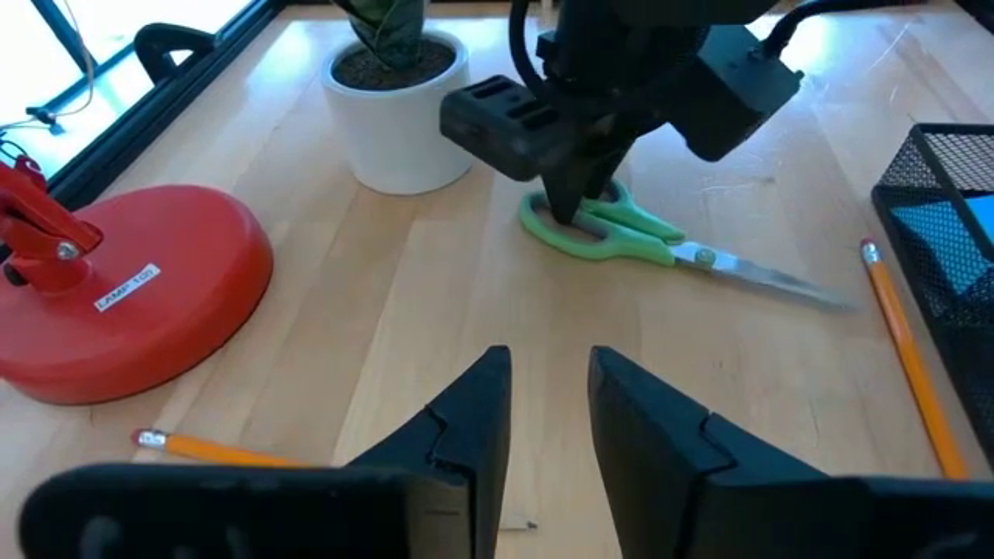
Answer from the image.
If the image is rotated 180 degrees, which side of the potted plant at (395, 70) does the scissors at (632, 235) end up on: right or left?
left
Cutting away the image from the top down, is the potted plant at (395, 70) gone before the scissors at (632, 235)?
yes
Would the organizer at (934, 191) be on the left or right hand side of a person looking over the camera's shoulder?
right
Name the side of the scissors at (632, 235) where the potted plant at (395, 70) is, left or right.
left
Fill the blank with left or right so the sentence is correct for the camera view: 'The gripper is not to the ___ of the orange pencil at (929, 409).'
right
